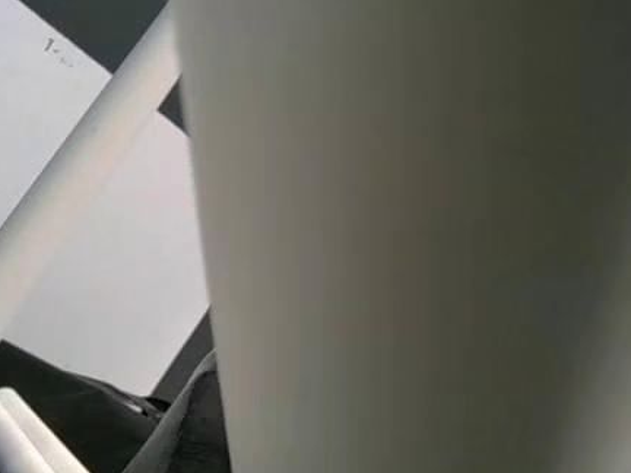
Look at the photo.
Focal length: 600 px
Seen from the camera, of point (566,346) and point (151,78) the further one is point (151,78).
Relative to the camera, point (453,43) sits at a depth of forty-two millimetres.
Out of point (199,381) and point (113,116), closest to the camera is point (199,381).
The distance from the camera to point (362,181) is forty-five millimetres.
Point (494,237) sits forty-four millimetres from the camera.
